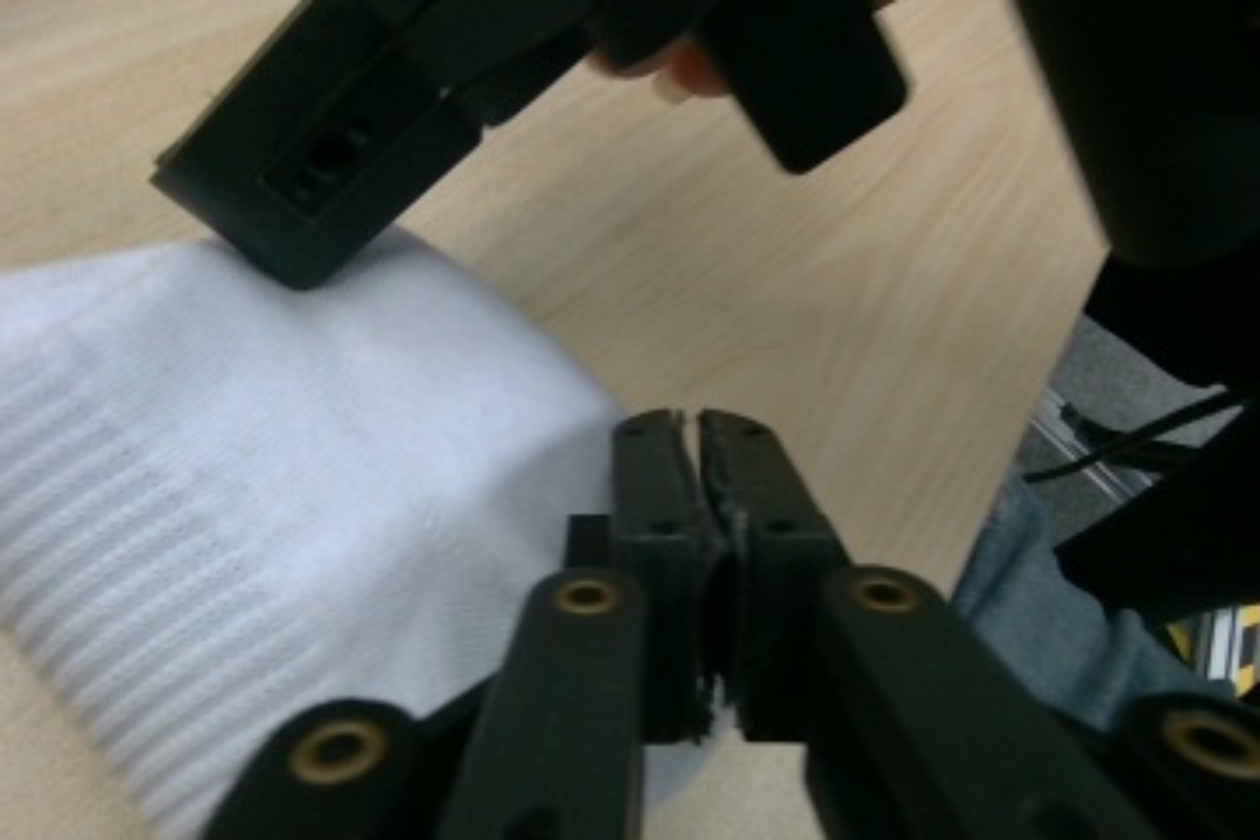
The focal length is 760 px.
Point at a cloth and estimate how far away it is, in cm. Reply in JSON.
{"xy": [236, 509], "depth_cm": 8.7}
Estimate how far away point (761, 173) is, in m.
0.201
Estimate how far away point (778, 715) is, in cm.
7.7
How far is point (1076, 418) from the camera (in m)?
1.183
